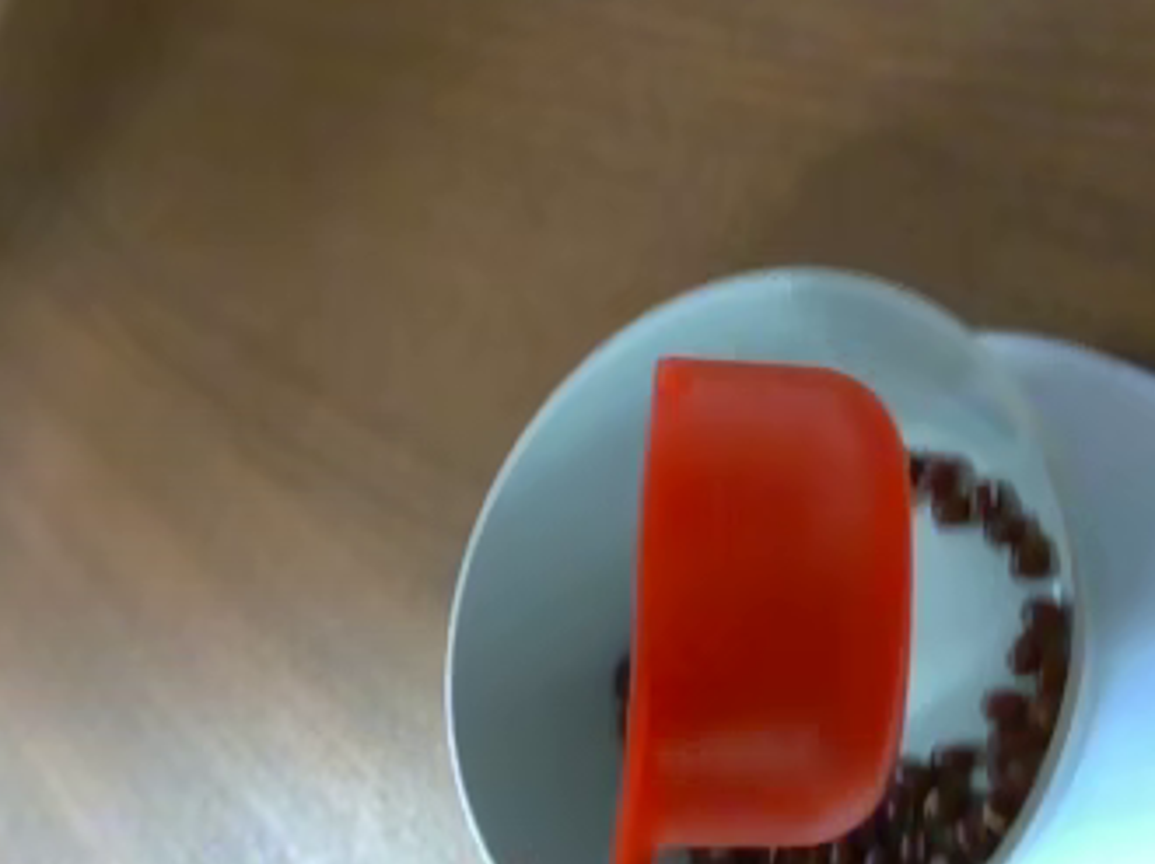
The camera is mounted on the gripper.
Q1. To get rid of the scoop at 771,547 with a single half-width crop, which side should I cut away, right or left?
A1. right

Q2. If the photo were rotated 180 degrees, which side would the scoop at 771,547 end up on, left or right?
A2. left

